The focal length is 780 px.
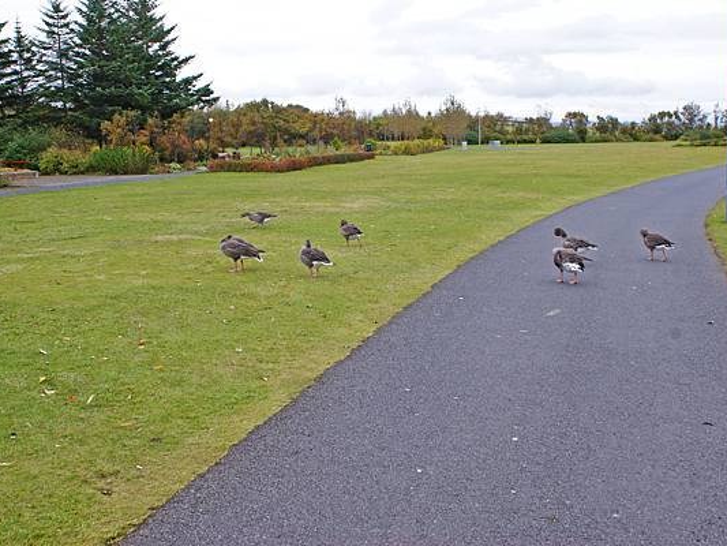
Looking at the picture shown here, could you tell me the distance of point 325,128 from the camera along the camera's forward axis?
7593 centimetres

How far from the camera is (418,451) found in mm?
5435

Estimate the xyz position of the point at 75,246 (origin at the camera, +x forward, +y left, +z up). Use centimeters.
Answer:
(1558, 576, 53)

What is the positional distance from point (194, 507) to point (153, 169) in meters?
40.7

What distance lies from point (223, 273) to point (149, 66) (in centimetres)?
4748

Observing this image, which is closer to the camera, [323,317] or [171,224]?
[323,317]

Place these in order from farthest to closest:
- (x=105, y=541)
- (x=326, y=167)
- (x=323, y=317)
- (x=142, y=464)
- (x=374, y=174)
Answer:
(x=326, y=167)
(x=374, y=174)
(x=323, y=317)
(x=142, y=464)
(x=105, y=541)

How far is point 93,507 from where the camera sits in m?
4.62

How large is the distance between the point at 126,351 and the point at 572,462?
4711mm

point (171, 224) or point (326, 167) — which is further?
point (326, 167)

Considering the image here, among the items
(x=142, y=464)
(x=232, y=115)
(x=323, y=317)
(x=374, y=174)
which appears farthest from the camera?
(x=232, y=115)

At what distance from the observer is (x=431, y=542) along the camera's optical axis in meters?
4.22

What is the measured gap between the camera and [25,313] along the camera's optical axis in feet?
31.2

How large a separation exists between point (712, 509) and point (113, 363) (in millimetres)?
5376

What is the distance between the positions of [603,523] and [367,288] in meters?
7.15

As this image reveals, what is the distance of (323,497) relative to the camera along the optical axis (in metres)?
4.72

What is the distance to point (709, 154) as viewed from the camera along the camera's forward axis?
6079cm

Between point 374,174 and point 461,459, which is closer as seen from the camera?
point 461,459

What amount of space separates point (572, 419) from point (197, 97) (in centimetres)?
5449

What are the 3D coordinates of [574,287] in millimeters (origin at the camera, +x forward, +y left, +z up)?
(11618, -3149, -213)

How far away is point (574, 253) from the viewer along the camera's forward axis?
469 inches

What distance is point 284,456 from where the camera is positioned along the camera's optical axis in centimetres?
535

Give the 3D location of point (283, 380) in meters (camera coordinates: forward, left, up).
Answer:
(7.14, 0.74, -0.98)
